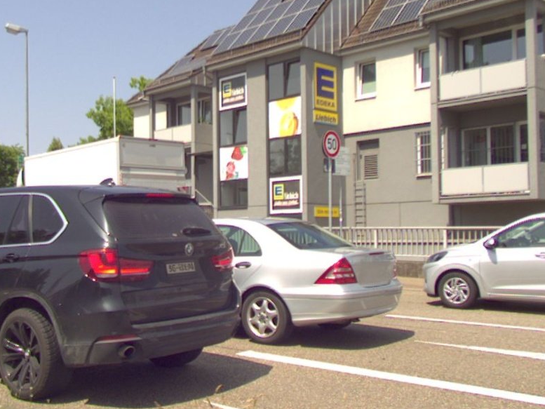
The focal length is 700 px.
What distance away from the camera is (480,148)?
25332mm

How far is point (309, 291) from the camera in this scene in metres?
7.56

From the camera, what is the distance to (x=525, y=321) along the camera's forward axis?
10.3 meters

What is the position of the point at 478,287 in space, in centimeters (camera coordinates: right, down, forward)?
(301, 122, 1124)

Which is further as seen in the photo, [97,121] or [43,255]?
[97,121]

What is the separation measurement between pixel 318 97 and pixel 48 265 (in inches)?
916

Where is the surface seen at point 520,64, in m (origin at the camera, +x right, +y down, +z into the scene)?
(7.37, -4.13, 23.12)

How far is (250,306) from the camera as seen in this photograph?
18.9ft

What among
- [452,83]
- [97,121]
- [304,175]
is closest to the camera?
[452,83]

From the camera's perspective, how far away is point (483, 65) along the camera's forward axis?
2392 centimetres

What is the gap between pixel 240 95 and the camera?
29.4 m

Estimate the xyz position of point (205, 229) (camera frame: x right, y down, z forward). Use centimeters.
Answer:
(-59, 21, 605)

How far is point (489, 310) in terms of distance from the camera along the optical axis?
11213 mm

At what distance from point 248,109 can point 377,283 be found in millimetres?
24836

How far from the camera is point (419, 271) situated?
797 centimetres

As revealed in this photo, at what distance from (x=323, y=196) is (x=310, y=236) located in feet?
65.2

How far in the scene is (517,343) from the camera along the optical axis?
8355mm

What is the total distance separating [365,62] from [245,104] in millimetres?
4934

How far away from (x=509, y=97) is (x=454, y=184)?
3095 millimetres

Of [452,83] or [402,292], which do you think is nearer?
[402,292]

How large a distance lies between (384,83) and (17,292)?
2375 centimetres

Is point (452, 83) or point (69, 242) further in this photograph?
point (452, 83)

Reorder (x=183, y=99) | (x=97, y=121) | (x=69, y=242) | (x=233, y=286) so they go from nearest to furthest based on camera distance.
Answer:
1. (x=69, y=242)
2. (x=233, y=286)
3. (x=183, y=99)
4. (x=97, y=121)
